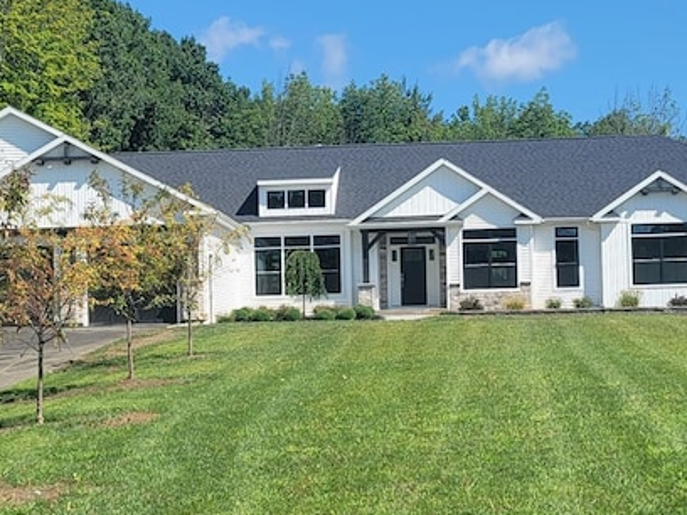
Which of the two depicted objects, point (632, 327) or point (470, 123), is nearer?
point (632, 327)

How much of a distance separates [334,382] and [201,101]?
58.1 m

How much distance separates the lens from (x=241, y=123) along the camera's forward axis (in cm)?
6882

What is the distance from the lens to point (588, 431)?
8990 mm

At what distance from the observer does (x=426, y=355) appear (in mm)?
15965

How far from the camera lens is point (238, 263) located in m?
31.2

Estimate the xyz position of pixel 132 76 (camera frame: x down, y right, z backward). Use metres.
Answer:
(-10.74, -12.57, -56.88)

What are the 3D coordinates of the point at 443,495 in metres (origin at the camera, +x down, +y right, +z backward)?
(1.75, 0.74, -6.96)

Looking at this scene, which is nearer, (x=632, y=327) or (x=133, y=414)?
(x=133, y=414)

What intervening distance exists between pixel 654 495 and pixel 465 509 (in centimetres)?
134

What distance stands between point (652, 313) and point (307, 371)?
48.1ft

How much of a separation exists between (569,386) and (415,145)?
26161 millimetres

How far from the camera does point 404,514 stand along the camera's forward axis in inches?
257

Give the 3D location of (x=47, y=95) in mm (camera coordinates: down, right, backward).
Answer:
(-7691, -14010, -45188)

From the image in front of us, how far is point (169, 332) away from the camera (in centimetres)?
2457

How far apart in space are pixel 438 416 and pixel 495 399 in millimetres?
1211

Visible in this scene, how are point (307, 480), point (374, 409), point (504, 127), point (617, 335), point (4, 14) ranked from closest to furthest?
point (307, 480) → point (374, 409) → point (617, 335) → point (4, 14) → point (504, 127)

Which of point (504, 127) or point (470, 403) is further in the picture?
point (504, 127)

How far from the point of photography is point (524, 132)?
64.6m

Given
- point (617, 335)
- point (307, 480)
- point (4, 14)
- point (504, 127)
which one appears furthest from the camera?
point (504, 127)

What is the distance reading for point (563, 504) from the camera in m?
6.58

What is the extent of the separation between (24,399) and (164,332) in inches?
398

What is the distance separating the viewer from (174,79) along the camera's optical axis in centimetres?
6914
